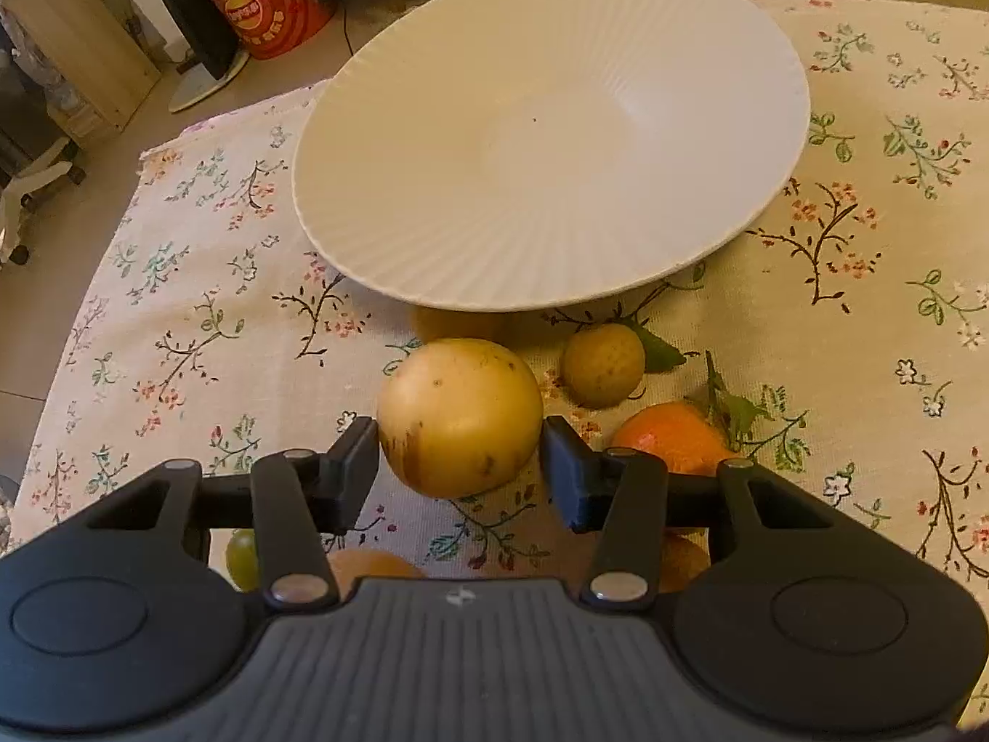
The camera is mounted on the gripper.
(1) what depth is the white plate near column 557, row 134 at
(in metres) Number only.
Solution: 0.228
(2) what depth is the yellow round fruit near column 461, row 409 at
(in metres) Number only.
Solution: 0.123
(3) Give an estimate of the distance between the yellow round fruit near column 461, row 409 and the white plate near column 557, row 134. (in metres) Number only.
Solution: 0.151
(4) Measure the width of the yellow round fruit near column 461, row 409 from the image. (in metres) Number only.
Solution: 0.041
